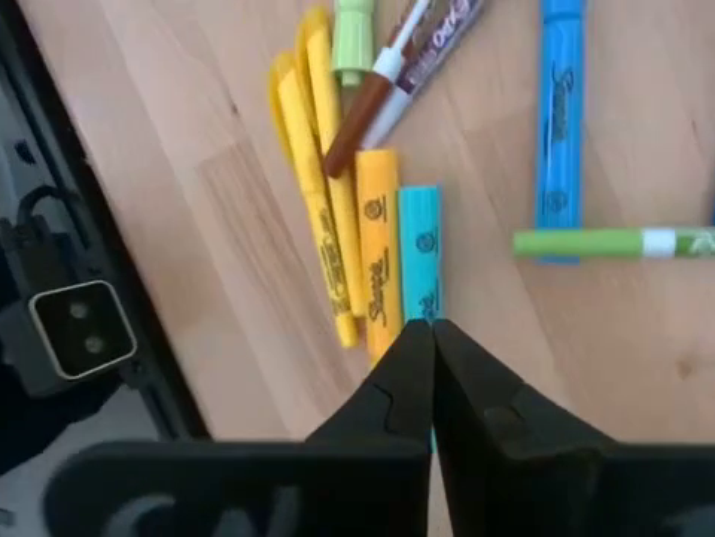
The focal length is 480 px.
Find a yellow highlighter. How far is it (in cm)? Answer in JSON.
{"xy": [315, 45], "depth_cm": 20.6}
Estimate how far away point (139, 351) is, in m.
0.25
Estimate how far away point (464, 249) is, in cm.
21.7
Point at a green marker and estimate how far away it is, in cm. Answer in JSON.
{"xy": [697, 240], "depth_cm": 17.5}
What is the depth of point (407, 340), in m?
0.09
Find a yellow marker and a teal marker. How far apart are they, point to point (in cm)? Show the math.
Yellow marker: at (288, 91), depth ≈ 21.2 cm
Teal marker: at (420, 200), depth ≈ 20.2 cm
Difference in the image plane ≈ 7.6 cm
Depth difference = 21.2 - 20.2 = 1.0 cm
Distance = √(difference in the image plane² + depth difference²) = √(7.6² + 1.0²) = 7.7 cm
